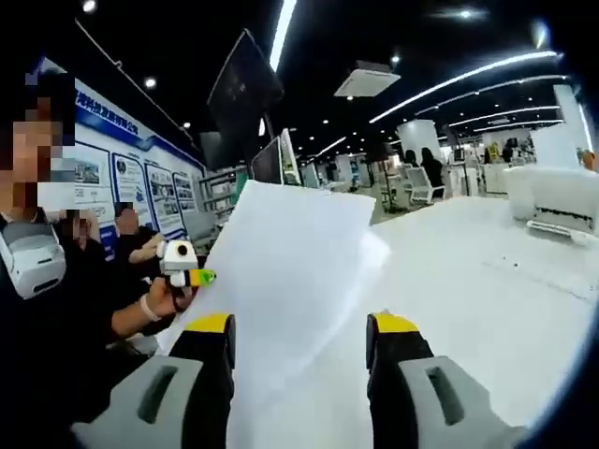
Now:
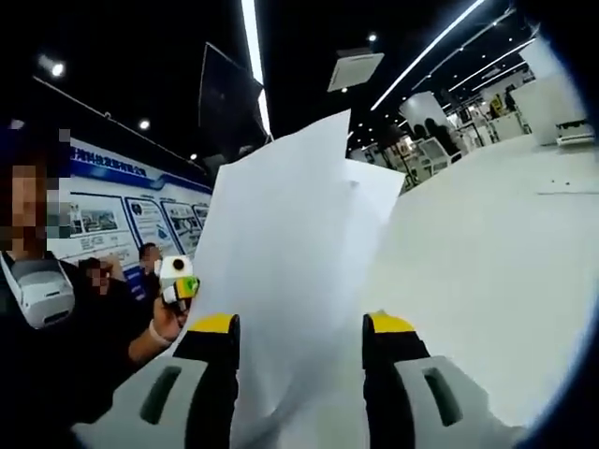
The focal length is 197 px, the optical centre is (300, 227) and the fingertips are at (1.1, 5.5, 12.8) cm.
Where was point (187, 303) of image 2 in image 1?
[194, 290]
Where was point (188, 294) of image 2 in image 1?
[202, 283]
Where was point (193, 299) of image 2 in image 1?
[200, 288]
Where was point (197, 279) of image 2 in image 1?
[215, 274]
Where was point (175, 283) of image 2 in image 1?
[187, 272]
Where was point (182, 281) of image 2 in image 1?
[197, 271]
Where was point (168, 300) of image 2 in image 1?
[175, 284]
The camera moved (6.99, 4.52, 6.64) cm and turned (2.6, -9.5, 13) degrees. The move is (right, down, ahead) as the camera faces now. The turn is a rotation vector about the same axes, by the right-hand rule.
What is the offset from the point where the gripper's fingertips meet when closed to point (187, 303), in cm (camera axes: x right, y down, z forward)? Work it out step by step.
In image 1: (194, 290)
Lens distortion: too large to triangulate
Depth by eye ≈ 26.9 cm
Right of the camera ≈ -18.6 cm
Down from the camera ≈ 12.6 cm
Offset = (right, down, depth) - fingertips = (-18.6, 12.6, 26.9) - (1.1, 5.5, 12.8) = (-19.7, 7.1, 14.1) cm
If I closed now, would that point be between the fingertips? no
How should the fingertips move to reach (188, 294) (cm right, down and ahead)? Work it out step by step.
In image 1: (202, 283)
Lens distortion: too large to triangulate
Depth by eye ≈ 21.5 cm
Right of the camera ≈ -14.4 cm
Down from the camera ≈ 8.7 cm
Offset = (right, down, depth) - fingertips = (-14.4, 8.7, 21.5) - (1.1, 5.5, 12.8) = (-15.5, 3.2, 8.7) cm
If I closed now, would that point be between the fingertips? no
